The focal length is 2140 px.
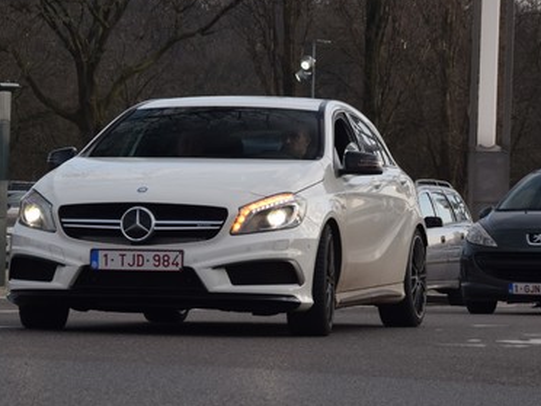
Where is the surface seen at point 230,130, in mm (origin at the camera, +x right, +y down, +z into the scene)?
(-276, -501, 14730)

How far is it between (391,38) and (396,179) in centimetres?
3376

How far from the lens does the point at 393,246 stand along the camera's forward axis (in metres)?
15.7

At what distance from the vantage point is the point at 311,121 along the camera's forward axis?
1500cm

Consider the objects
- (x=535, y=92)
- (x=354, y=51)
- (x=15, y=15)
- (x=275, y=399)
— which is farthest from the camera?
(x=535, y=92)

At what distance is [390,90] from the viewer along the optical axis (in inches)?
1991

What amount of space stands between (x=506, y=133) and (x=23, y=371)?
91.9ft

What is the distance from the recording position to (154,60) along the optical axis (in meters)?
43.5

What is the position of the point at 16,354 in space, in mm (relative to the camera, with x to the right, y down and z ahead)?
(-1383, 824, 11607)

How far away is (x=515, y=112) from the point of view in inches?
3036

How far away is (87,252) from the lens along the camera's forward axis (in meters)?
13.2

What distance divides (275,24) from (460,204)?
1975 cm

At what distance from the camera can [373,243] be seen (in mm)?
15203

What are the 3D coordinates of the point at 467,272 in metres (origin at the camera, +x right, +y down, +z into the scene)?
(1.97, 0.70, 21.35)

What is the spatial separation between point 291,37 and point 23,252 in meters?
33.9

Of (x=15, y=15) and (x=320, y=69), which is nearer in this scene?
(x=15, y=15)

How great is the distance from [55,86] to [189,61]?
13.0 m

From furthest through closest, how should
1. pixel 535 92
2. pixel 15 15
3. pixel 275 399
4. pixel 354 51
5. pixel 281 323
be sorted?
pixel 535 92
pixel 354 51
pixel 15 15
pixel 281 323
pixel 275 399

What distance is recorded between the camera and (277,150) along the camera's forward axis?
1459 cm

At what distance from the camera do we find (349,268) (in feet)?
47.7

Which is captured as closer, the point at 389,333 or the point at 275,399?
the point at 275,399

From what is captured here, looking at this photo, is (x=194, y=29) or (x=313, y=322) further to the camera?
(x=194, y=29)

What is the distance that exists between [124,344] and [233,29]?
120ft
